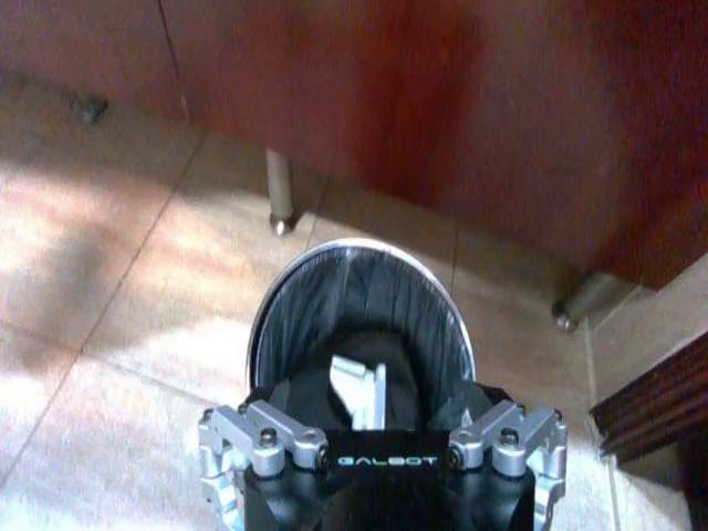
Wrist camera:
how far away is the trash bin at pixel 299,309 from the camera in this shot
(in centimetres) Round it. 44 centimetres
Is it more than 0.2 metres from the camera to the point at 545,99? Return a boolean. true
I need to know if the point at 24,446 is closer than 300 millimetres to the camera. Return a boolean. false
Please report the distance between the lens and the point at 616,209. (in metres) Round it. 0.50 metres
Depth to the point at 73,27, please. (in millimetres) 523 millimetres
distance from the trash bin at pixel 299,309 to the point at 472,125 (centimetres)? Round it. 29 centimetres
